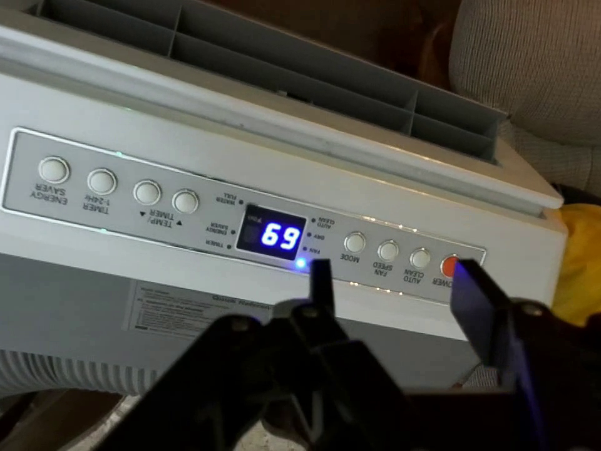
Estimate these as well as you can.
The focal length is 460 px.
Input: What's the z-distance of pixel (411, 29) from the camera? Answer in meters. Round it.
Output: 0.83 meters
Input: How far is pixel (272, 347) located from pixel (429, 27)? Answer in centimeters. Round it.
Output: 74 centimeters
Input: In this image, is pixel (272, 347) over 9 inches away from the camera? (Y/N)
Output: N
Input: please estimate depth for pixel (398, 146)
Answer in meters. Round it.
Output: 0.31 meters
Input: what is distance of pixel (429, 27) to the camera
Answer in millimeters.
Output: 736 millimeters
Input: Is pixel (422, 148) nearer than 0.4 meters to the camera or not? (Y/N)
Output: Y
